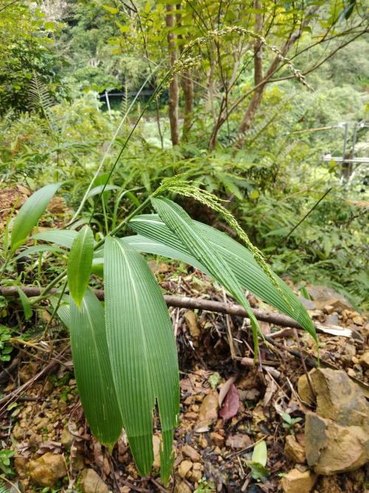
Question: Is the broad pleated green leaf near (x=139, y=352) or the yellow-brown rock near (x=47, y=469) the nearer one?
Answer: broad pleated green leaf

Question: depth check: pixel (x=171, y=391) vs pixel (x=243, y=371), which is farther
Answer: pixel (x=243, y=371)

Question: Give the depth of pixel (x=113, y=305) relative to the camera. Give it in cm. Number only.
Answer: 54

Question: Tell me the distance from the viewpoint to pixel (x=247, y=400). Give it in cm. Number only.
Answer: 82

